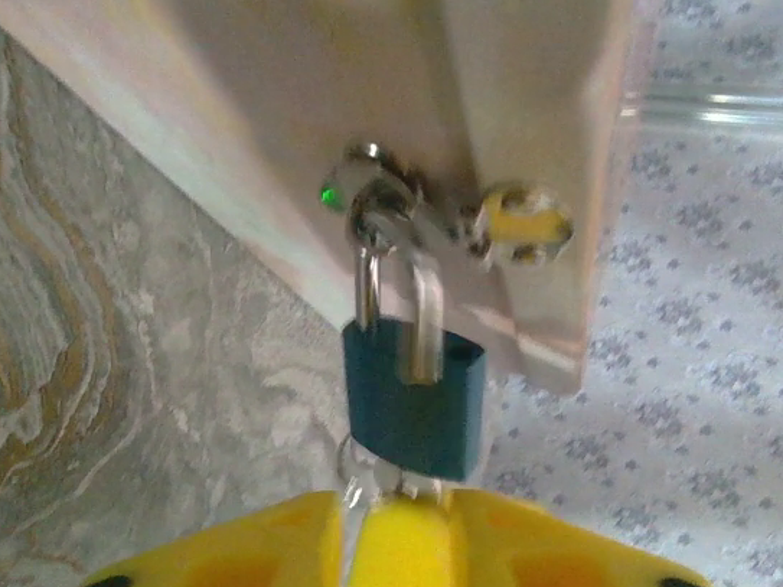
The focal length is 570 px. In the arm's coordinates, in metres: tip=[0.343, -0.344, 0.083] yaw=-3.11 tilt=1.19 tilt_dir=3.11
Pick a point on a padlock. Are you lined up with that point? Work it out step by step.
Padlock: pixel (416, 374)
Going straight down, the gripper lands at: (99, 425)
Offset right in the picture ~ 0.012 m
Offset up in the picture ~ 0.022 m
Picture right, in the arm's axes = (cos(yaw), sin(yaw)) = (cos(-3.11), sin(-3.11)) = (-1.000, -0.032)
Picture up, in the arm's axes = (-sin(yaw), cos(yaw)) = (0.032, -1.000)
Move = offset right * picture right + offset up * picture up = 0.012 * (-1.000, -0.032) + 0.022 * (0.032, -1.000) = (-0.011, -0.022) m
Target = tip + move = (0.343, -0.344) + (-0.011, -0.022) = (0.332, -0.366) m
Length of the move = sqrt((-0.011)**2 + (-0.022)**2) = 0.025 m
Lined up (within 0.02 m)? 0.025 >= 0.02, so no
